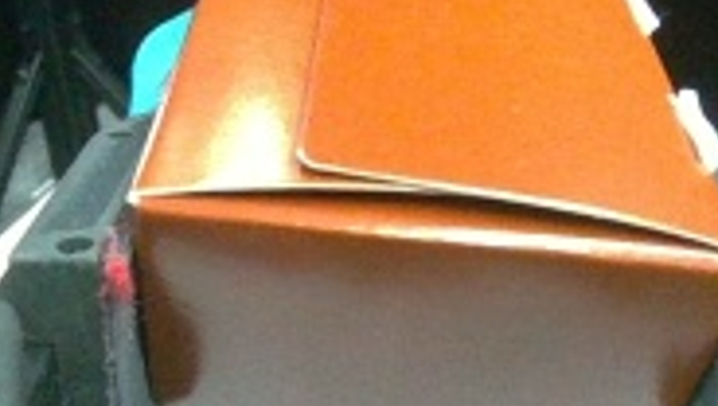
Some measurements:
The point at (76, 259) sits 7.3 centimeters from the camera.
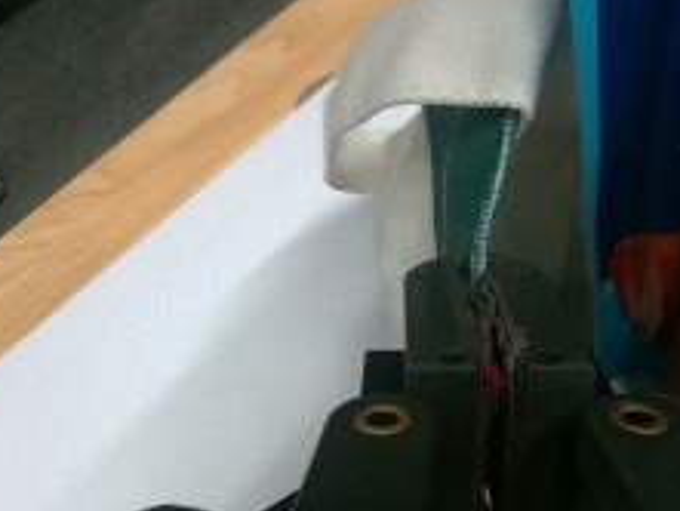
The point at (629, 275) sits 15.6 centimeters from the camera.
